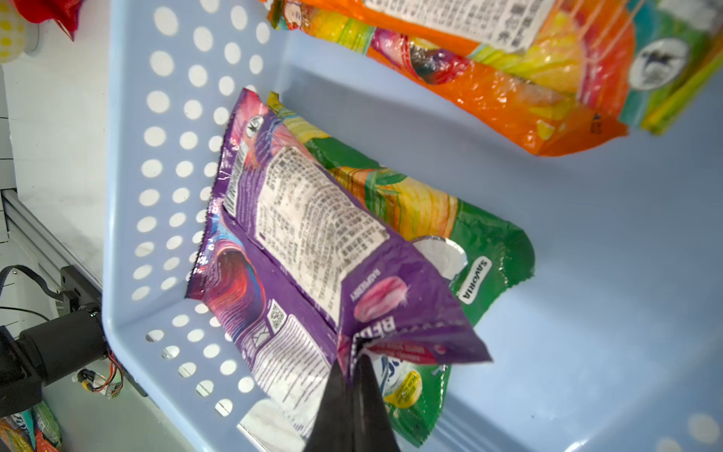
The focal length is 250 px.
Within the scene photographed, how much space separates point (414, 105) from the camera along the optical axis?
12.9cm

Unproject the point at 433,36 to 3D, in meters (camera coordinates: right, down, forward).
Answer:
(0.028, -0.061, 0.088)

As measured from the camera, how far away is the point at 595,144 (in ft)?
0.30

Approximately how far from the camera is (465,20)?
0.08 m

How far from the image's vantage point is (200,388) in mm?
136

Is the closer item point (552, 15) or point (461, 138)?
point (552, 15)

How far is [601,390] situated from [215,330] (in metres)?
0.21

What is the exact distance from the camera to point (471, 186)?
0.12 m

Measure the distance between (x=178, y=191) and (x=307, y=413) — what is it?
0.405 feet

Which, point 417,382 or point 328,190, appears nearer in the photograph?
point 328,190

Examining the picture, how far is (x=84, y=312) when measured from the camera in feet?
1.00

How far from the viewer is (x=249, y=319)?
14.0cm

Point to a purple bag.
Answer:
(297, 242)

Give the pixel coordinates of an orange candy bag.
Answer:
[489,70]

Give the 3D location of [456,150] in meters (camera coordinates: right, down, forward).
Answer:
(0.052, -0.035, 0.125)

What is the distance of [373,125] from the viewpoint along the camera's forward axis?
5.49 inches

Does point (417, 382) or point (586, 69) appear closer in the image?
point (586, 69)

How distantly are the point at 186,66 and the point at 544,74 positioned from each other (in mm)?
141

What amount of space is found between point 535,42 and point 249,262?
142mm
